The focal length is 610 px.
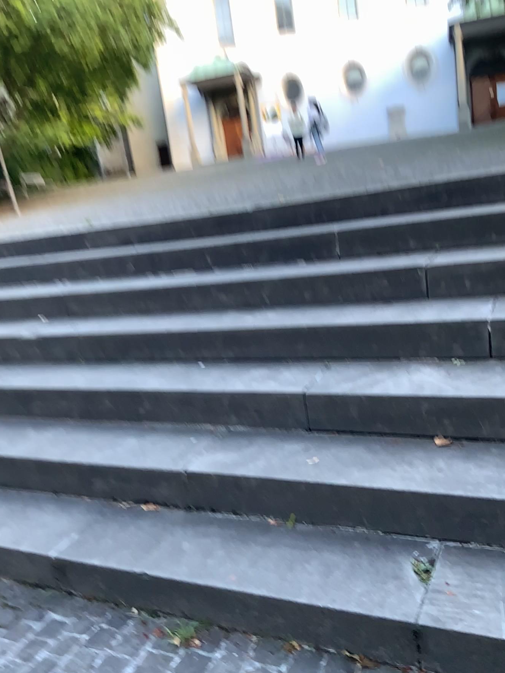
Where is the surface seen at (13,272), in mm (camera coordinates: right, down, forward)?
(-1469, -397, 3746)

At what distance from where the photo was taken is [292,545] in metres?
1.72

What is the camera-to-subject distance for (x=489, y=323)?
2114 mm

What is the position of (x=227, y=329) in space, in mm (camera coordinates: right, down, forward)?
(-107, -32, 2608)

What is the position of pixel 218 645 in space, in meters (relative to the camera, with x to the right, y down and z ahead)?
(-0.09, 0.80, 1.57)

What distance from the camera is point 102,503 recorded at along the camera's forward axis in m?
2.15

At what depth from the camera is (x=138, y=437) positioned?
2274 mm

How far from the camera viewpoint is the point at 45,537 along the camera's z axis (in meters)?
1.99

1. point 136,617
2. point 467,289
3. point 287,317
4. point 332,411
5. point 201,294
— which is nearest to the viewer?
point 136,617

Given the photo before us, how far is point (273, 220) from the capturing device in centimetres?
325

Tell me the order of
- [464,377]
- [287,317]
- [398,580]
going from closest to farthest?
[398,580], [464,377], [287,317]

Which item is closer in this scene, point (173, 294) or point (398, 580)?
point (398, 580)

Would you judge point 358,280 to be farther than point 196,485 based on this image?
Yes

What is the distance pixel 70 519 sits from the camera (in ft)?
6.73

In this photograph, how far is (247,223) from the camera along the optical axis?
10.9ft

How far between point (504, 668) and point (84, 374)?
6.28ft

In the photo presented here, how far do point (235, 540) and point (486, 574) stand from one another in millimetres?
692

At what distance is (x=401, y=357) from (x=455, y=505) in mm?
680

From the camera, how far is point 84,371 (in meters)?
2.66

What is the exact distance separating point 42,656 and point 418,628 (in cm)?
99

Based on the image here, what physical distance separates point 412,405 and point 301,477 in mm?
437

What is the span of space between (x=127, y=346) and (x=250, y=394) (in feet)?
2.56

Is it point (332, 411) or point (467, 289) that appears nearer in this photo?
point (332, 411)
